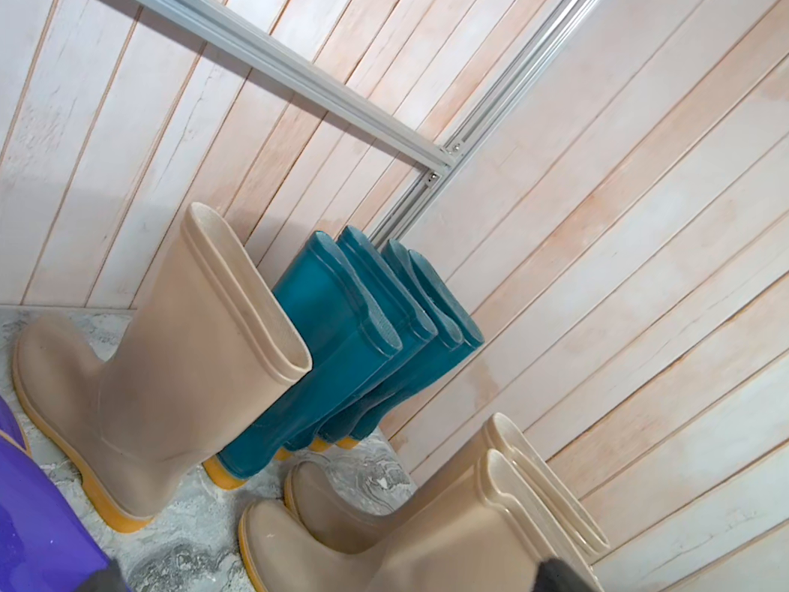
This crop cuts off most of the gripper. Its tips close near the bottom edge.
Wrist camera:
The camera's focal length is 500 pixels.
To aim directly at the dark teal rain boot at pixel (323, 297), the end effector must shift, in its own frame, down.
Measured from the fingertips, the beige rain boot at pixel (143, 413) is 37.1 centimeters away.
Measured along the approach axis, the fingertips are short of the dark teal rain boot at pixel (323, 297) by 40.7 centimeters.
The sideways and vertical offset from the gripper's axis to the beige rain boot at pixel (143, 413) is 15.7 centimeters to the left and 18.8 centimeters down.
